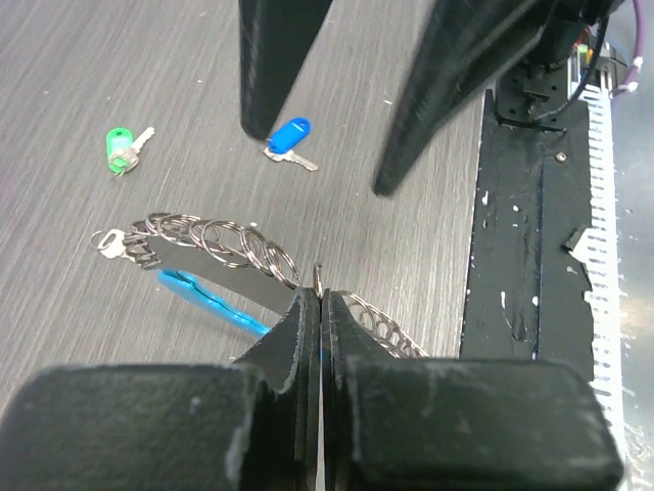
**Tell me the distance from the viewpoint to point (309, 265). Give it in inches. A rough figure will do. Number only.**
13

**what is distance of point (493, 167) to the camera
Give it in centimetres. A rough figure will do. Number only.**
38

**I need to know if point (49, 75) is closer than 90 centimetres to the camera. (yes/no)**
yes

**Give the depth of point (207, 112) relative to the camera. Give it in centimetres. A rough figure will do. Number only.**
39

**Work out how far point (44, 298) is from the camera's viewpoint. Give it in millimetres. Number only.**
323

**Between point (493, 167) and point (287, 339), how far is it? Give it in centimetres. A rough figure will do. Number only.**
34

